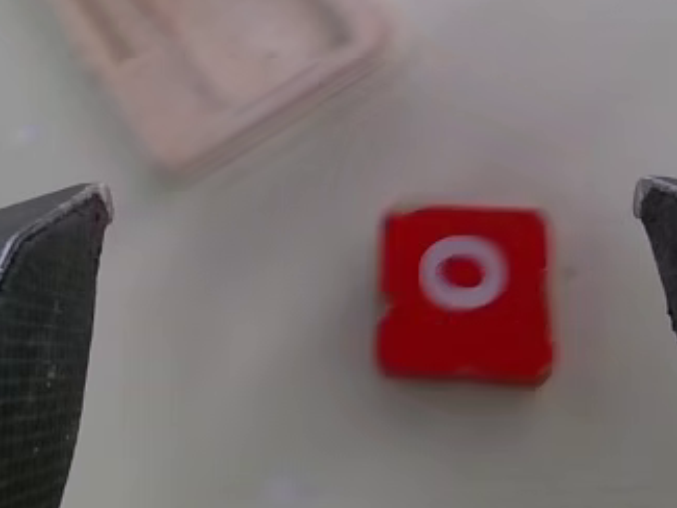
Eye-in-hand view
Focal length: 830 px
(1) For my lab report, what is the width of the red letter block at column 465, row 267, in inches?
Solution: 1.1 inches.
